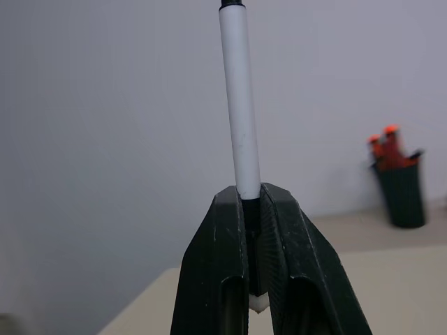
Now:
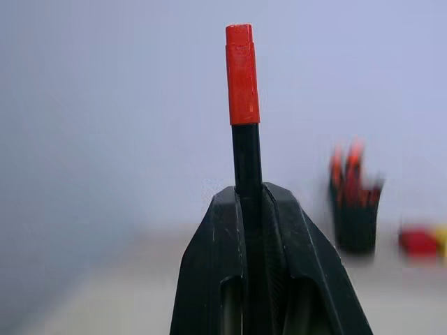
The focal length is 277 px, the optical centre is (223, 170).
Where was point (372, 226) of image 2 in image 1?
[417, 194]
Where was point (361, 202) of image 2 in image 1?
[403, 171]
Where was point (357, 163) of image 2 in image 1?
[394, 139]
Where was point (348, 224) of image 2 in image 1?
[393, 194]
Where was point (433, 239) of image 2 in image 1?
out of view
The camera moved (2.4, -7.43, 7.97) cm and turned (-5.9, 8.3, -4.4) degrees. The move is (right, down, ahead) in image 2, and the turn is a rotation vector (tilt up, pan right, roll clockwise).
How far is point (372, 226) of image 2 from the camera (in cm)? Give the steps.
In image 1: (417, 194)
Lens distortion: small
Without the rotation = (417, 194) rotated by (5.9, -8.3, 4.4) degrees = (360, 177)
Disparity in y = 177 - 226 = -49 px
Pixels from centre = 177 - 170 = 7 px
Depth = (focal length × move down - pixels from centre × move ahead) / disparity = (277 × (-7.43) - 7 × 7.97) / (-49) = (-2058.11 - 55.79) / (-49) = -2113.9 / (-49) = 43.1 cm
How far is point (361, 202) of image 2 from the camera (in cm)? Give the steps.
In image 1: (403, 171)
Lens distortion: small
Without the rotation = (403, 171) rotated by (5.9, -8.3, 4.4) degrees = (351, 155)
Disparity in y = 155 - 202 = -47 px
Pixels from centre = 155 - 170 = -15 px
Depth = (focal length × move down - pixels from centre × move ahead) / disparity = (277 × (-7.43) - (-15) × 7.97) / (-47) = (-2058.11 - (-119.55)) / (-47) = -1938.56 / (-47) = 41.2 cm
